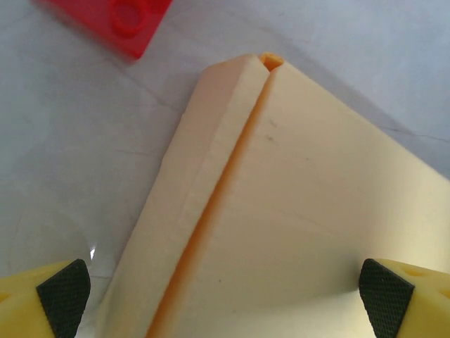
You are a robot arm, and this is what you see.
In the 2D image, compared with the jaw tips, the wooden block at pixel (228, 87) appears higher.
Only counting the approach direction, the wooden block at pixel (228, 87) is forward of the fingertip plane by 1.0 cm.
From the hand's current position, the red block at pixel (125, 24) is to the left.
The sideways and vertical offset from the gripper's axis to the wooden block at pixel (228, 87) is 0.1 cm to the right and 5.9 cm up.
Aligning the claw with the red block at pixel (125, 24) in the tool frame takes 2.5 cm to the left and 7.5 cm up.
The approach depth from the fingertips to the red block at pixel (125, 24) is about 1.2 cm.
